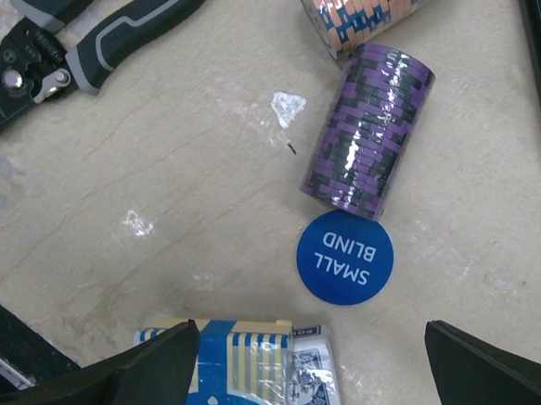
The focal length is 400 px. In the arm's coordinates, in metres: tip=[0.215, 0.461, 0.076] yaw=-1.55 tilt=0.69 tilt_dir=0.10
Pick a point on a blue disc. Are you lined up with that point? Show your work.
Blue disc: at (344, 246)
Spot straight below the gripper: (319, 292)
Offset right in the image ≈ 0.012 m
Offset up in the image ≈ 0.024 m
Image right, in the arm's axes = (cos(yaw), sin(yaw)) = (cos(-1.55), sin(-1.55)) = (0.021, -1.000)
Image up, in the arm's axes = (-sin(yaw), cos(yaw)) = (1.000, 0.021)
Move = offset right × image right + offset up × image up = 0.012 × (0.021, -1.000) + 0.024 × (1.000, 0.021) = (0.024, -0.011) m
New position = tip + move = (0.215, 0.461) + (0.024, -0.011) = (0.239, 0.450) m
Distance to move = √(0.024² + (-0.011)²) = 0.026 m
Lined up (within 0.02 m)? 0.026 ≥ 0.02, so no
